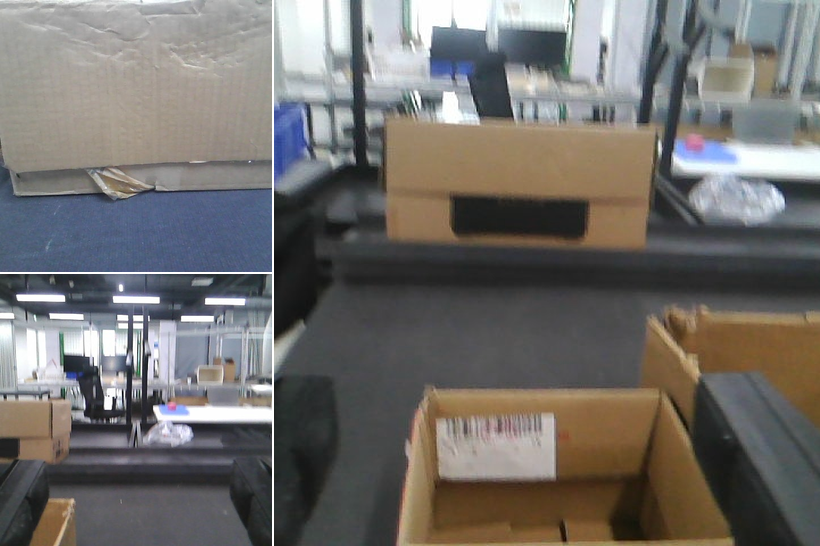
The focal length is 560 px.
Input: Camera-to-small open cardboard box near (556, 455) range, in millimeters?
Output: Its depth is about 475 mm.
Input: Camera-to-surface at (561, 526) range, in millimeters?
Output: Its depth is about 518 mm.
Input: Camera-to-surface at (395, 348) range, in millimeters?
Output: Its depth is about 776 mm.
